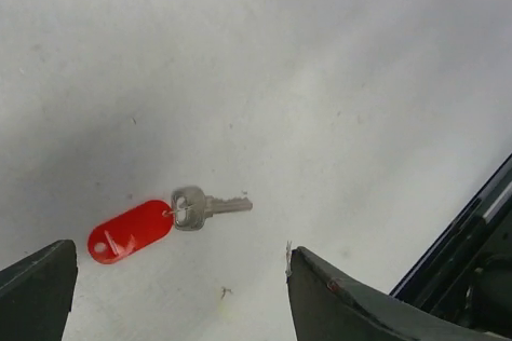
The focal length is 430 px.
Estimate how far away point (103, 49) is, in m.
0.210
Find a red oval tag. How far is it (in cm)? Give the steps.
Location: (143, 226)
Endpoints: (89, 252), (169, 212)
Size in pixels = sqrt((169 - 89)^2 + (252 - 212)^2) = 89 px
True size ≈ 4.8 cm
Depth = focal length * true size / size in pixels = 430 * 4.8 / 89 = 23.2 cm
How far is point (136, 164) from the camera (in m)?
0.226
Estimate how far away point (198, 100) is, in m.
0.236
